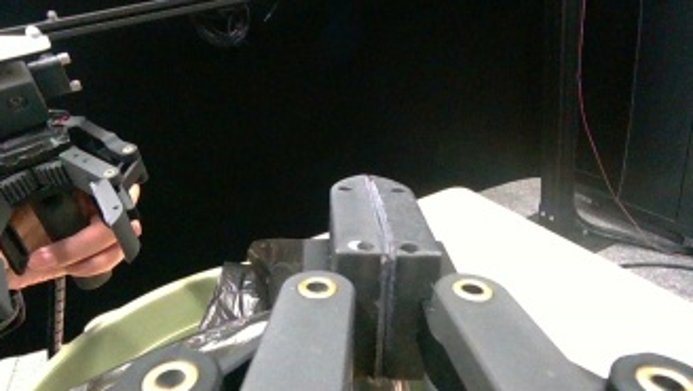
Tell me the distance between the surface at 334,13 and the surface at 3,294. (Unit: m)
About 1.15 m, straight-line.
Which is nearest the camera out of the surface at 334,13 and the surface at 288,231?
The surface at 334,13 is nearer the lens.
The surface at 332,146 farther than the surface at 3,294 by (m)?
Around 1.17 m, I think.
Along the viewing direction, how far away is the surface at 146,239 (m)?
The surface at 146,239 sits about 1.24 m away.
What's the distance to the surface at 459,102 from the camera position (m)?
Roughly 1.48 m.
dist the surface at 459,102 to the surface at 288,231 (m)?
Estimated: 0.68 m.
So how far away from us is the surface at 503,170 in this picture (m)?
1.67 m, roughly.
